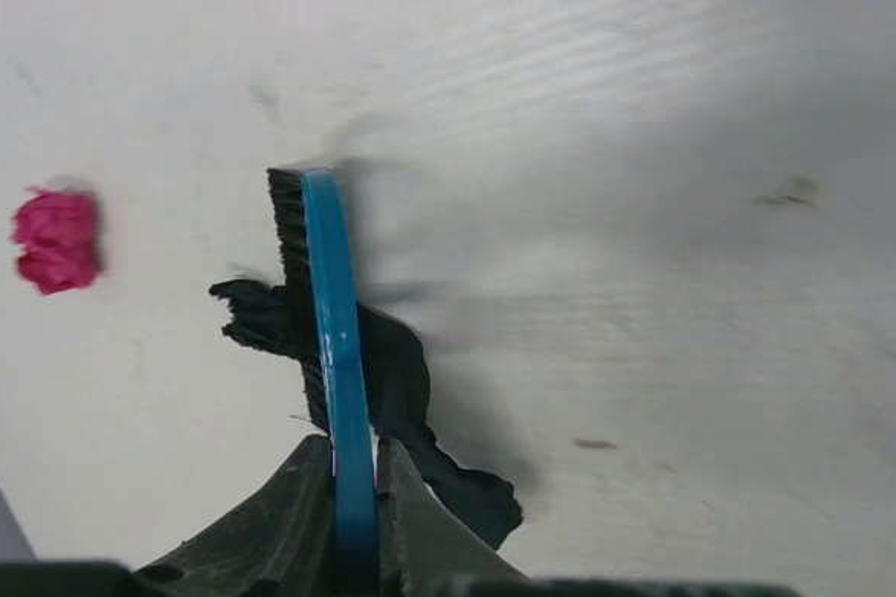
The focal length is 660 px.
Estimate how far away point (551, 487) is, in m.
0.23
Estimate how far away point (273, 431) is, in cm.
28.4
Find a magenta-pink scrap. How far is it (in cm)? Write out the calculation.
Position in the image: (57, 238)
Edge pixels: (52, 192), (57, 292)
Apparent span = √((57 - 52)² + (292 - 192)²) = 100 px
Real span ≈ 4.3 cm
Distance from the camera = focal length × real span / apparent span = 660 × 4.3 / 100 = 28.4 cm
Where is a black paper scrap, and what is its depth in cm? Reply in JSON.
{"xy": [417, 403], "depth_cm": 22.6}
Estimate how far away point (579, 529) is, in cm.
23.2
